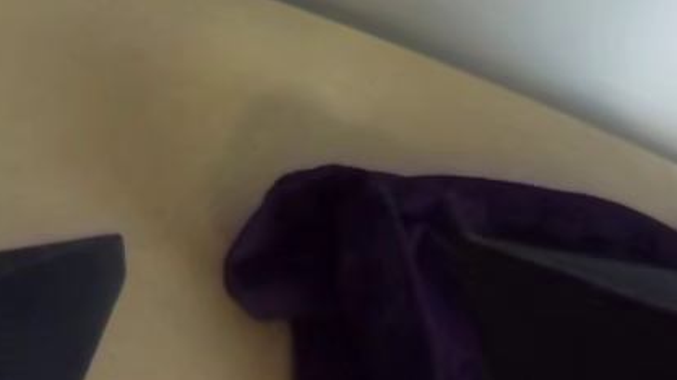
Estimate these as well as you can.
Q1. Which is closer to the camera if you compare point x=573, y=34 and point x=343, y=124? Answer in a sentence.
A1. Point x=343, y=124 is closer.

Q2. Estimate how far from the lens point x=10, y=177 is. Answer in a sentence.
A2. Its depth is about 222 millimeters.

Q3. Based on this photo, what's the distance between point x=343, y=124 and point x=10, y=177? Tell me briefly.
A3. About 178 millimeters apart.

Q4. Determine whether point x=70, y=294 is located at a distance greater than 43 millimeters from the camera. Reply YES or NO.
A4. YES

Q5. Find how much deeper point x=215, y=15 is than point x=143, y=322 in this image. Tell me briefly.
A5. By about 98 millimeters.

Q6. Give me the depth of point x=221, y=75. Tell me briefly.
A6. Approximately 297 millimeters.

